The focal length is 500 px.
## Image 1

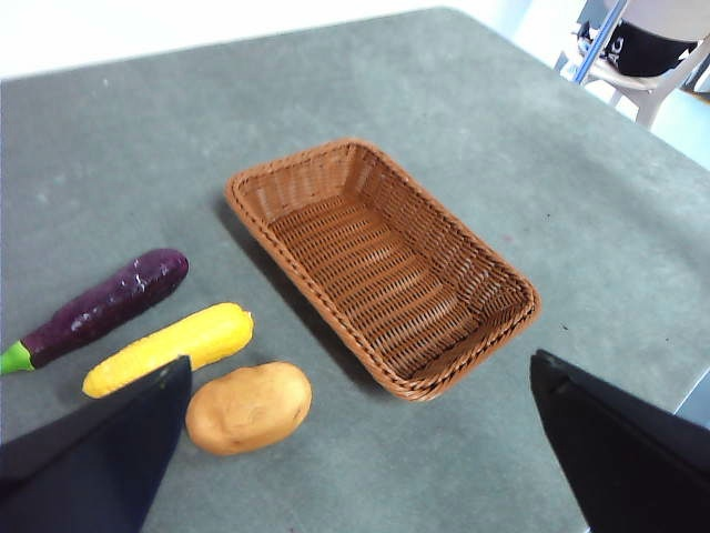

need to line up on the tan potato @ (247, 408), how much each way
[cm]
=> left by 8.4 cm; down by 14.9 cm
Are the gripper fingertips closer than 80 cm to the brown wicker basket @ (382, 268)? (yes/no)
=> yes
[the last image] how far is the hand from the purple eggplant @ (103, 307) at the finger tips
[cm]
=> 36.0 cm
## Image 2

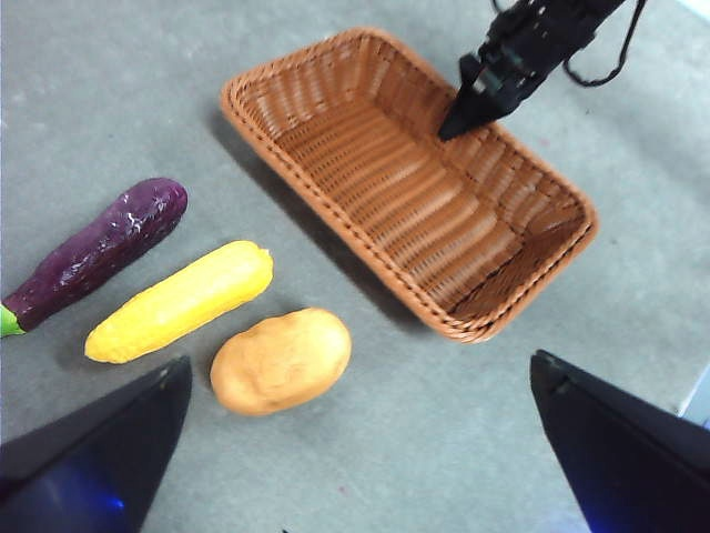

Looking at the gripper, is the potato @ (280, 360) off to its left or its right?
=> left
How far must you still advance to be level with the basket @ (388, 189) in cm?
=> 34.9 cm
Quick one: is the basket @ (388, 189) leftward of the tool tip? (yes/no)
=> no
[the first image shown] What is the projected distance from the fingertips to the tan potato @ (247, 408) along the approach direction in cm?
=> 18.9 cm
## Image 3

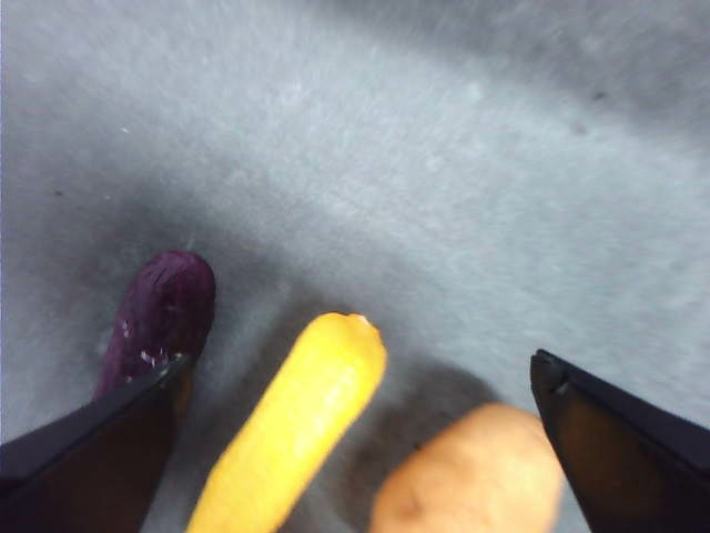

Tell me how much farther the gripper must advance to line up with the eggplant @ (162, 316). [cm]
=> 10.1 cm
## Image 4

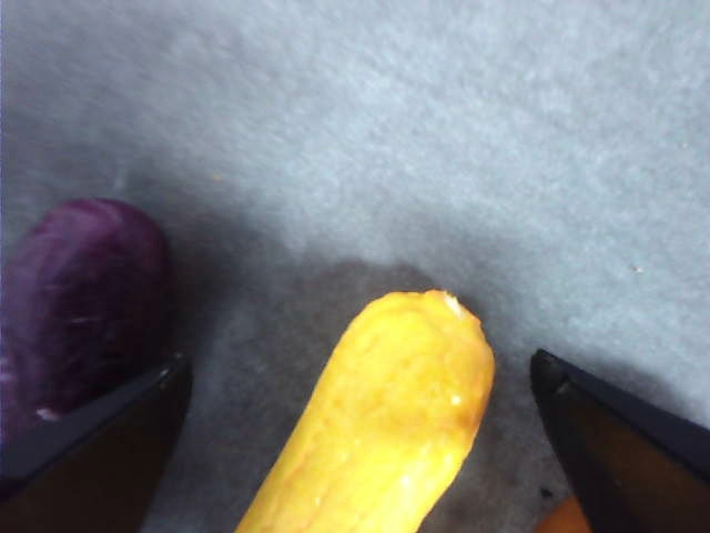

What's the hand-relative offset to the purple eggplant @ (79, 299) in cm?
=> left by 7.2 cm; up by 1.9 cm; forward by 0.3 cm
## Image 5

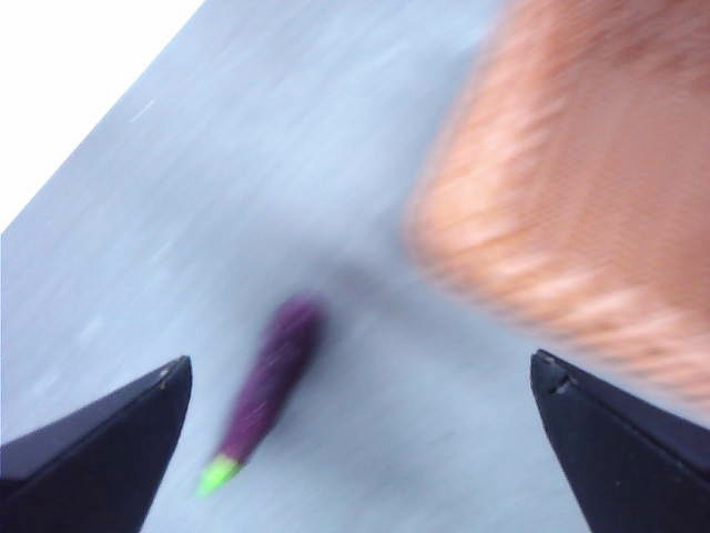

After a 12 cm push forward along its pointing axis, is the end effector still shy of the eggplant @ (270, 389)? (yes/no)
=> yes
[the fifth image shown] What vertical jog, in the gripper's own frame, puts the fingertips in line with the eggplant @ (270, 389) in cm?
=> down by 15.3 cm
